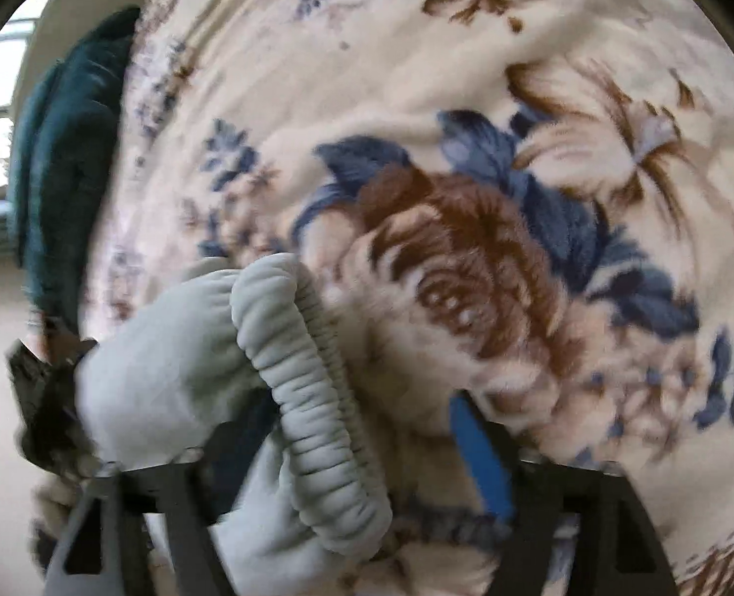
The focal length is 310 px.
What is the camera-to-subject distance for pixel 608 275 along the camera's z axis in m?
0.099

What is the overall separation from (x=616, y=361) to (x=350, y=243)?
0.146 meters

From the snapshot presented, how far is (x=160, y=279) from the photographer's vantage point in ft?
0.975

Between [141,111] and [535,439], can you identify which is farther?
[141,111]

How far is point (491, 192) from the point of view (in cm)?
12.4

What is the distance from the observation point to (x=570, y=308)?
0.111m

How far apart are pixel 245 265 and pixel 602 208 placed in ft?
0.722

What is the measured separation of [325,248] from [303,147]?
7.0 cm

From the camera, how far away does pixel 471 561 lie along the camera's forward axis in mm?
133

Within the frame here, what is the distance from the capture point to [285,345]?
0.108 metres

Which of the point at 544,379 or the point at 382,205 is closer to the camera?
the point at 544,379

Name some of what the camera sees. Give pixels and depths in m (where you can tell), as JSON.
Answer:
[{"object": "pants", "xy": [173, 368]}, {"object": "gathered elastic waistband", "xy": [322, 414], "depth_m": 0.105}]

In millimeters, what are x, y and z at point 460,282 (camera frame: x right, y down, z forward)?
(43, -7, 136)

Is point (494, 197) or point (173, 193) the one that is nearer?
point (494, 197)

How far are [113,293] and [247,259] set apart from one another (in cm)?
47.5

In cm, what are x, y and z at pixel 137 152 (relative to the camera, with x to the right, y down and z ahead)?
(-36.8, -24.4, 34.8)

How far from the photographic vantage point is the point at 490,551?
12.8 centimetres

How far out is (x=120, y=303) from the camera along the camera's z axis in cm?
41.8
